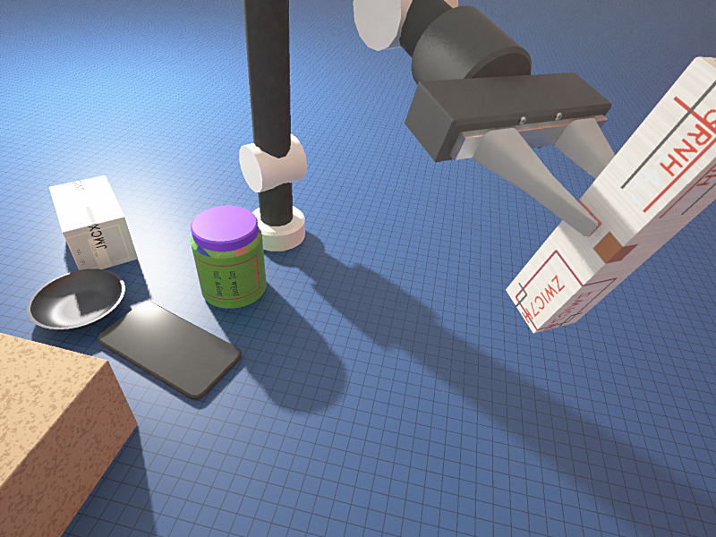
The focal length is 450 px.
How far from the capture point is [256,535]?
373 mm

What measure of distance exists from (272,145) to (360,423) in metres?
0.34

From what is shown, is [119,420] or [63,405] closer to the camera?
[63,405]

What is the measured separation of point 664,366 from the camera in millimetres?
539

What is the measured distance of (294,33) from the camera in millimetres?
1574

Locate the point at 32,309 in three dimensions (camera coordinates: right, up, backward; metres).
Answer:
(-0.373, -0.047, -0.518)

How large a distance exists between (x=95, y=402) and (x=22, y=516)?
86 mm

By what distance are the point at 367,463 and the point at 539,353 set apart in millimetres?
252

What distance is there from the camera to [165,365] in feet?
1.59

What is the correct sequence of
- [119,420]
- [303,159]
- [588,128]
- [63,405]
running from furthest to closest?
[303,159]
[119,420]
[63,405]
[588,128]

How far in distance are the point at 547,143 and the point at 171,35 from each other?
4.959 feet

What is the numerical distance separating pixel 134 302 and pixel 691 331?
0.71 m

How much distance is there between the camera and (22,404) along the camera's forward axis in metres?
0.34

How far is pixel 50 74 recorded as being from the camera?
1.13 m

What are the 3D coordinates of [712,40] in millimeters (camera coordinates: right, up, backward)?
(1506, 967, -1921)

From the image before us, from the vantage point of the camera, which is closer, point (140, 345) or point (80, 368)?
point (80, 368)

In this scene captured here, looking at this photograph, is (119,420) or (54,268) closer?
(119,420)

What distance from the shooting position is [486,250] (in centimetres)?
69.1

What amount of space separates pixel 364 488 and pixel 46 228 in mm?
586

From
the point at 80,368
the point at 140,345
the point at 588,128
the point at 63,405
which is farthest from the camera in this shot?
the point at 140,345

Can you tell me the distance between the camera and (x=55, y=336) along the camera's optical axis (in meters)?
0.52

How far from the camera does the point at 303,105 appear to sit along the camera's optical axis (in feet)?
3.56

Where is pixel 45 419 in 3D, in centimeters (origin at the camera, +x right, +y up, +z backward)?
(-23.0, -11.1, -33.3)
